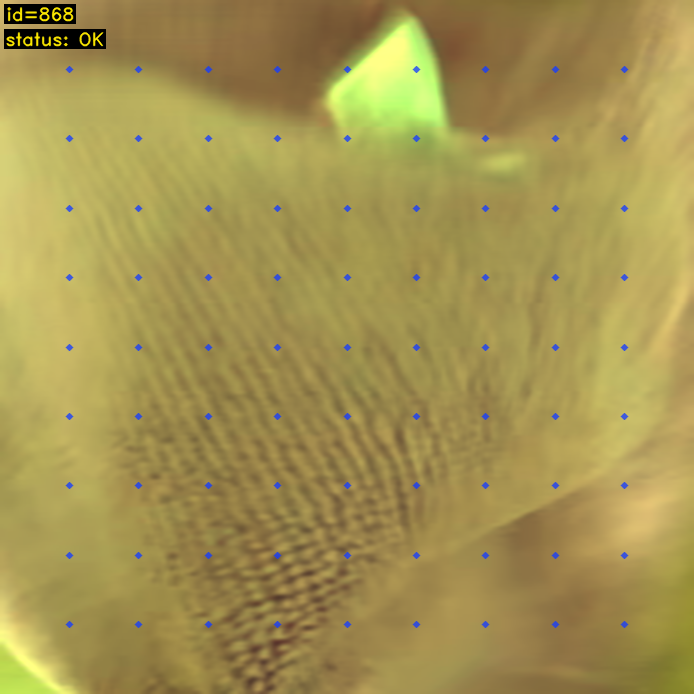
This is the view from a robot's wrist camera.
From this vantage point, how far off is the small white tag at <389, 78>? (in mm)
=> Roughly 195 millimetres.
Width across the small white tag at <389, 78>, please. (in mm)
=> Roughly 22 millimetres.
